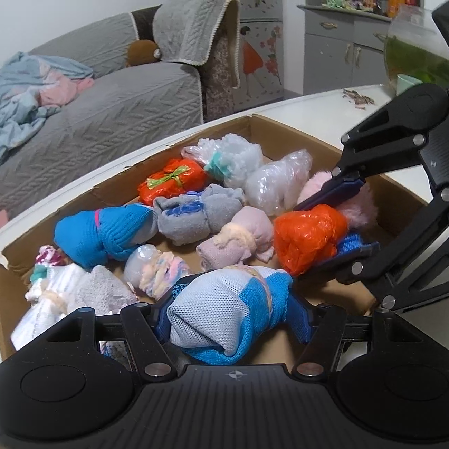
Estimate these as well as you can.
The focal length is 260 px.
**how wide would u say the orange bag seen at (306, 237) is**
1.3 inches

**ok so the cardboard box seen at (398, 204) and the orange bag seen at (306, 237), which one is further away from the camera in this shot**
I'd go with the cardboard box.

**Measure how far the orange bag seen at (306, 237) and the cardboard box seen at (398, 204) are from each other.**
I'd say 4.3 inches.

